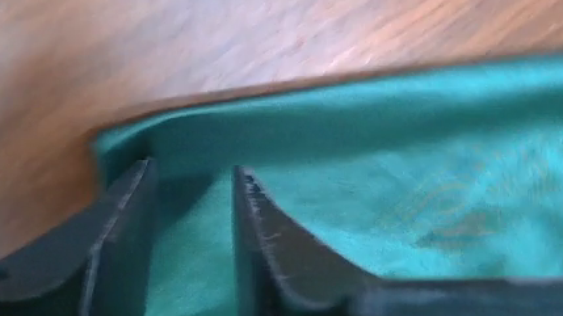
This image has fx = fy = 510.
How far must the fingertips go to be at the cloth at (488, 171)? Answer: Approximately 122 millimetres
